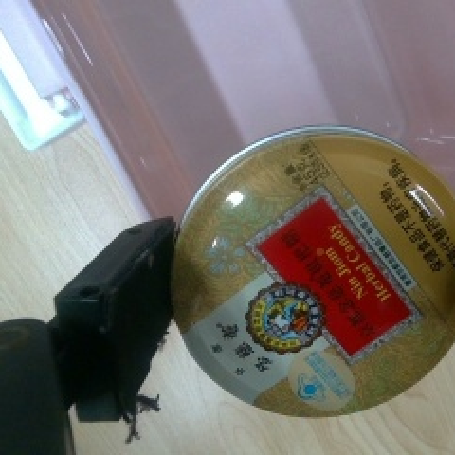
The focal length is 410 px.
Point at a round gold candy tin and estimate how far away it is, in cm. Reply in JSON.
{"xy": [325, 268], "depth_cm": 8.6}
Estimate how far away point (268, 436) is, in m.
0.29
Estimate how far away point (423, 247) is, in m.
0.09
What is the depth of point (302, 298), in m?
0.09
